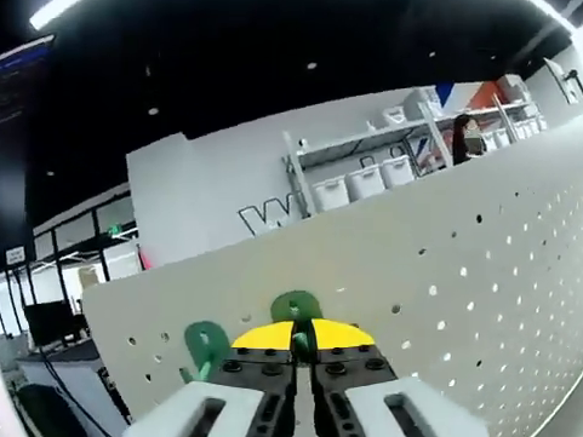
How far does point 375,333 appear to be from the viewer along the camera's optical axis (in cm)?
12.5

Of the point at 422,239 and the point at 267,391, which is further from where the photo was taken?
the point at 422,239

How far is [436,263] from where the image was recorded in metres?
0.13

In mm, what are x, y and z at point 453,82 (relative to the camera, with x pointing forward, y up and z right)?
(3116, 2157, 2642)

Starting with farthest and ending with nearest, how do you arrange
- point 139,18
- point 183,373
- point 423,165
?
point 423,165 → point 139,18 → point 183,373

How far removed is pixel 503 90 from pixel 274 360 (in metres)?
5.57

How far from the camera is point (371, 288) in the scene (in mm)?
127

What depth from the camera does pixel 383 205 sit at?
5.21 inches

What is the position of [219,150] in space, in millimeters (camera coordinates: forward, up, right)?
(2738, 752, -809)

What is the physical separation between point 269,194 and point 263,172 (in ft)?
0.82

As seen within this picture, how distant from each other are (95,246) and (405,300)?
4166mm

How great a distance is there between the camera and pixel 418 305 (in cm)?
12.7

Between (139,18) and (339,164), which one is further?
(339,164)

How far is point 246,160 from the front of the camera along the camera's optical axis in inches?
107.76

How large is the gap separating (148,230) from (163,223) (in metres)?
0.18

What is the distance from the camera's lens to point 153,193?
8.122 ft

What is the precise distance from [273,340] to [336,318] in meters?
0.04

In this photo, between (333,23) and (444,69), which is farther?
(444,69)

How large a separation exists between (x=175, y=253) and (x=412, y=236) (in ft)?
8.52

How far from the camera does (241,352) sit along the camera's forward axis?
0.08m

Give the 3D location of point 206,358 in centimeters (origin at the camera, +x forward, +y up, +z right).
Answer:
(12.0, -7.7, -4.6)

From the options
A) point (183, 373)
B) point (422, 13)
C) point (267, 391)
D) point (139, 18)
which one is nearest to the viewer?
point (267, 391)

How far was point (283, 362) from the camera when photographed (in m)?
0.07
